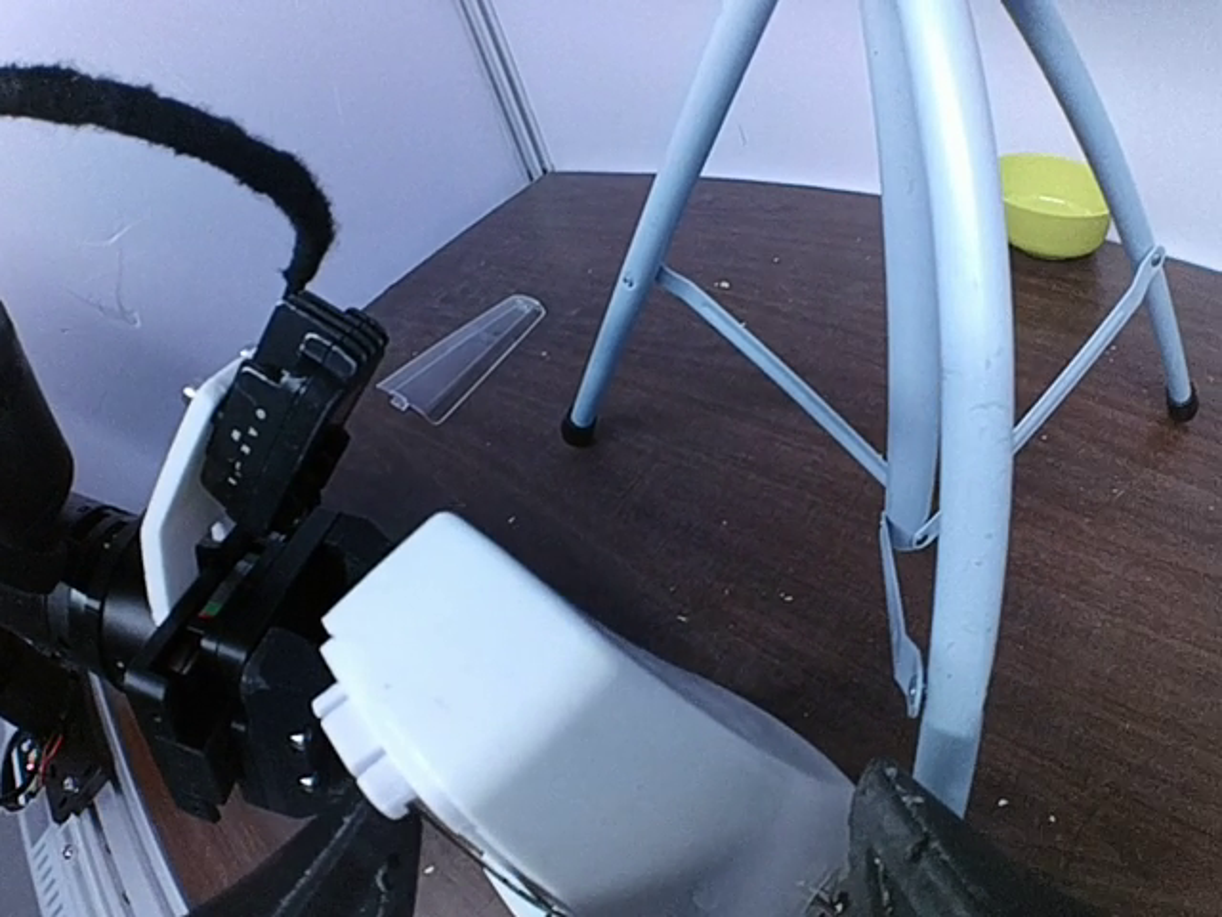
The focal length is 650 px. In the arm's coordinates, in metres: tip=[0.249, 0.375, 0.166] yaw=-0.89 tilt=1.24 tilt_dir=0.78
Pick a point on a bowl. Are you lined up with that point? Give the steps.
Bowl: pixel (1058, 218)
Where the gripper would land if lowered vertically: (631, 801)
Offset right in the picture: about 0.271 m
Offset up in the picture: about 0.327 m
Picture right, in the arm's axes = (cos(yaw), sin(yaw)) = (cos(-0.89), sin(-0.89)) = (0.629, -0.777)
Picture up, in the arm's axes = (-sin(yaw), cos(yaw)) = (0.777, 0.629)
Move = offset right * picture right + offset up * picture up = 0.271 * (0.629, -0.777) + 0.327 * (0.777, 0.629) = (0.425, -0.005) m
Target = tip + move = (0.249, 0.375) + (0.425, -0.005) = (0.674, 0.370) m
Distance to move = sqrt(0.425^2 + (-0.005)^2) = 0.425 m
Lined up (within 0.02 m)? 0.425 >= 0.02, so no
